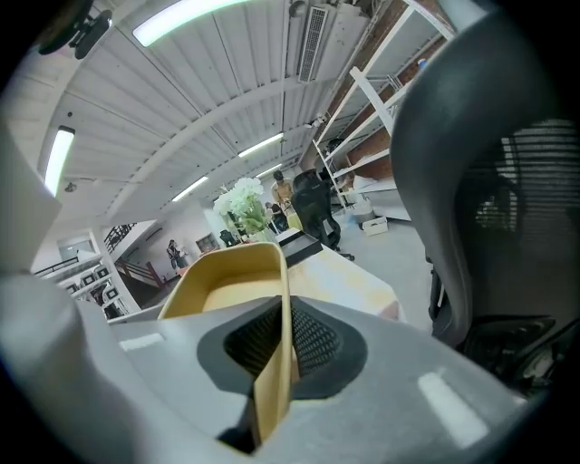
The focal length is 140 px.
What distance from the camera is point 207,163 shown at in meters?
3.161

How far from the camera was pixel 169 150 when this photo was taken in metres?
1.697

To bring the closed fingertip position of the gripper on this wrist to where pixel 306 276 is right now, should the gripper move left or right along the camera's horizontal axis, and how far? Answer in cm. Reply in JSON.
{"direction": "right", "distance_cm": 5.3}

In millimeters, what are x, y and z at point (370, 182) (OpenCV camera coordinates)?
(1435, -810, 2106)

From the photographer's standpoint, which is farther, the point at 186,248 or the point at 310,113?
the point at 186,248

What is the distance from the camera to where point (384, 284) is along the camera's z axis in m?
0.184

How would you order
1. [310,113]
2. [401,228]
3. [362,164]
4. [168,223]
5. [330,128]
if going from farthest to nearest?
[168,223], [310,113], [330,128], [362,164], [401,228]

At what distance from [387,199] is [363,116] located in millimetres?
1541

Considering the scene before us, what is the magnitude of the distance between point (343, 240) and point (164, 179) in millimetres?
4209

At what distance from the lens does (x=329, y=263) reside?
32.3 centimetres

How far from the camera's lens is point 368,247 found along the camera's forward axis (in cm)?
161.5

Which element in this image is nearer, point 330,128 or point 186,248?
point 330,128

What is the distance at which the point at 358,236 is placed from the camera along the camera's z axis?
2.036 m

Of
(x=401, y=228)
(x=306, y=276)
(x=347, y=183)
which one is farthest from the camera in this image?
(x=347, y=183)

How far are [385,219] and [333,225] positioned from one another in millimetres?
930

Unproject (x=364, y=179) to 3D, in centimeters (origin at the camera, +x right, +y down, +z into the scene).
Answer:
(134.0, -85.7, 212.2)

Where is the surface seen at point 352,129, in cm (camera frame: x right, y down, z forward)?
(127.5, -198.1, 221.0)

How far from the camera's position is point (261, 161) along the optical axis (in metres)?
4.979

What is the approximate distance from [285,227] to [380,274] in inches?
133.79

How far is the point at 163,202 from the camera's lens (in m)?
3.531

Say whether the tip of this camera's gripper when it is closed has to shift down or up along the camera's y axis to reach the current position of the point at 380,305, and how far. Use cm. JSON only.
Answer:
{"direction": "down", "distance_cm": 5.6}

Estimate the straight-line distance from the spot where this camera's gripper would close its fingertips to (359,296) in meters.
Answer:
0.158

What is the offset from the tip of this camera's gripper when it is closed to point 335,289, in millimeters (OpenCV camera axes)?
(95, 58, 125)

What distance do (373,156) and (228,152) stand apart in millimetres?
3414

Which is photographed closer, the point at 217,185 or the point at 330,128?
the point at 330,128

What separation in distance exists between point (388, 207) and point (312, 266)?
7.205 ft

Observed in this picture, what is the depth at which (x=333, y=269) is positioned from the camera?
0.293 meters
